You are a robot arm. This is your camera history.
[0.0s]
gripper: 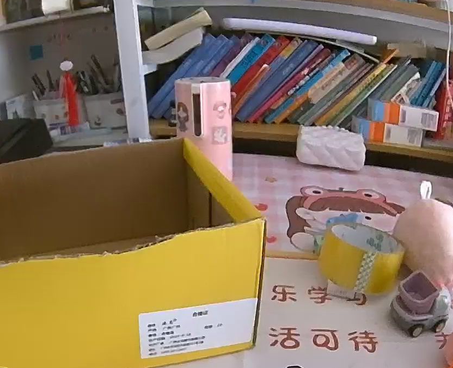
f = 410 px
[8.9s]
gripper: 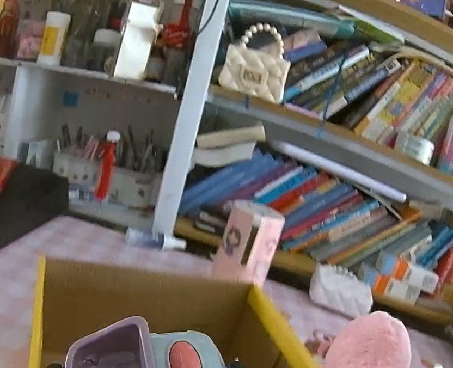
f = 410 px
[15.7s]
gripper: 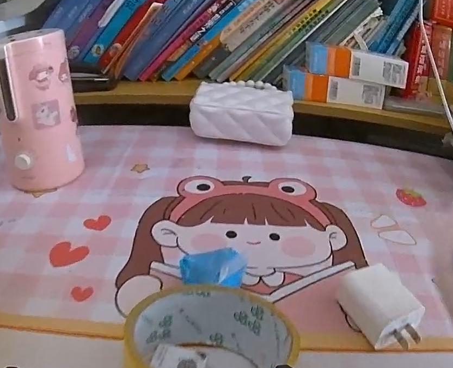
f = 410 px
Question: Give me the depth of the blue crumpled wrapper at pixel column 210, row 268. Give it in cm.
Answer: 25.7 cm

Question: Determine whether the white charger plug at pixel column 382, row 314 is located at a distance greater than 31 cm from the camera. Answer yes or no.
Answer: no

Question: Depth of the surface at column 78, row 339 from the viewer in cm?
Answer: 23.3 cm

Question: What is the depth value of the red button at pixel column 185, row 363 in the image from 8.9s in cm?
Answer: 11.5 cm

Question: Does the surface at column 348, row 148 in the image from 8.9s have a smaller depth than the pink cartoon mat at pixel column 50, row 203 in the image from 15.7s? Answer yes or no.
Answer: no

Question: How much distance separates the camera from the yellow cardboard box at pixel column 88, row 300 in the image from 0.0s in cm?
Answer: 24.4 cm

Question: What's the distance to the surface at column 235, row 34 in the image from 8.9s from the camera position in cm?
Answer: 77.6 cm

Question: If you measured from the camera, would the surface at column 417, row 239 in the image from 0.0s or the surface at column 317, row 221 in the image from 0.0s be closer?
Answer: the surface at column 417, row 239 in the image from 0.0s

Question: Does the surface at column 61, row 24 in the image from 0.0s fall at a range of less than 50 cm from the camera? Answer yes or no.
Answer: no

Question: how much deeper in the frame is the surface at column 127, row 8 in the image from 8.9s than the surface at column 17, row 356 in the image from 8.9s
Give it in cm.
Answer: 32.4 cm

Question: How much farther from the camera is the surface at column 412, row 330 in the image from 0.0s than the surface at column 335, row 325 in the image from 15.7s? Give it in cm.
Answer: 6.5 cm

